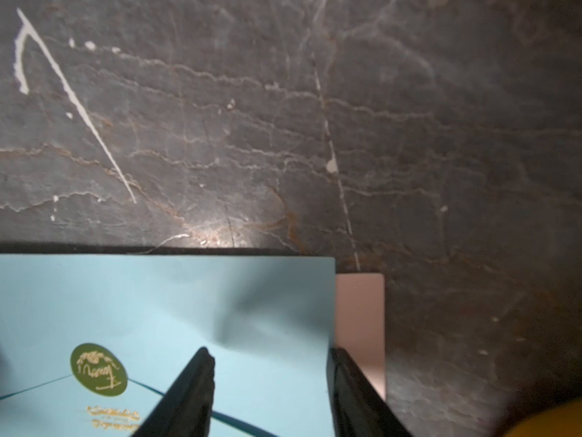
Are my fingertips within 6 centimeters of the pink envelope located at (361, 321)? Yep
